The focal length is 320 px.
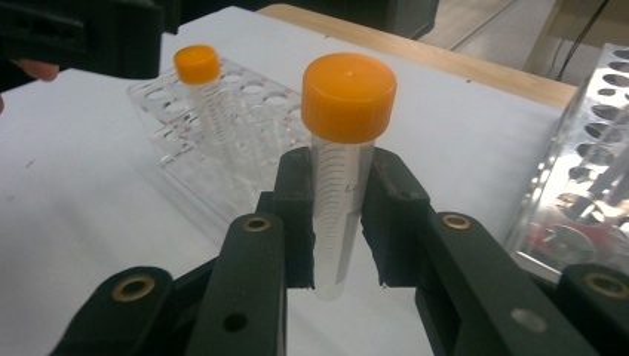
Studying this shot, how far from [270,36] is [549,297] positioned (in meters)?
0.46

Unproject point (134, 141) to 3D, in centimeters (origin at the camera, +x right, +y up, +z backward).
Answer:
(-17.0, 3.4, -30.3)

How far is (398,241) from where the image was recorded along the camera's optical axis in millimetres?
78

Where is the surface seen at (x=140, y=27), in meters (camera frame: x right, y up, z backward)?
(-0.053, 0.046, -0.097)

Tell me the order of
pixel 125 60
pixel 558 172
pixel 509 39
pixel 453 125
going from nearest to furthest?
pixel 125 60 → pixel 558 172 → pixel 453 125 → pixel 509 39

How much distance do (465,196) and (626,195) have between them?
0.10 m

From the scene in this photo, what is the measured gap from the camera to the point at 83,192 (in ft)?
0.85

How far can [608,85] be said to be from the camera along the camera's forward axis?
0.22 metres

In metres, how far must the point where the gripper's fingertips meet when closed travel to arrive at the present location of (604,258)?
0.11

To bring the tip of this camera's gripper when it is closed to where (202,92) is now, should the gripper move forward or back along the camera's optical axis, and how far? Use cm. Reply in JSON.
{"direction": "forward", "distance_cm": 5.0}

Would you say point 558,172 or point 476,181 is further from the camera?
point 476,181

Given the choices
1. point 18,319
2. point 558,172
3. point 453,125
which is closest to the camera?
point 558,172

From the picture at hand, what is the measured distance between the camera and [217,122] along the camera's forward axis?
181 mm

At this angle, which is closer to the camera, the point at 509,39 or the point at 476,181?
the point at 476,181

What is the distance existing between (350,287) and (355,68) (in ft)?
0.53

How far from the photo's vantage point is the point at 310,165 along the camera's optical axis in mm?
88

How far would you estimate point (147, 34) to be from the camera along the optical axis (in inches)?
3.91

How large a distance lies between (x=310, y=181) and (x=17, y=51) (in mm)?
94

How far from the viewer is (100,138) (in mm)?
306

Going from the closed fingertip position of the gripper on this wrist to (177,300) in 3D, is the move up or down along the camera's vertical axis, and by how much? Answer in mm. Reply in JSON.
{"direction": "down", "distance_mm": 17}

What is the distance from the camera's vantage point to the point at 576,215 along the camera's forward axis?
5.67 inches

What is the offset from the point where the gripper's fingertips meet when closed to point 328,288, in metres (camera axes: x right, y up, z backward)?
(-0.003, -0.036, -0.012)

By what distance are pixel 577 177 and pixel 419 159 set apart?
125 millimetres

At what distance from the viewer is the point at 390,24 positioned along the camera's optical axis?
4.815 ft

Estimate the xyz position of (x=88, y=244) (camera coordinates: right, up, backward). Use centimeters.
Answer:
(-15.9, -4.7, -22.6)

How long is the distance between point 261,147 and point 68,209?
6.92 inches

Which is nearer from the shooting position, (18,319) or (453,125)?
(18,319)
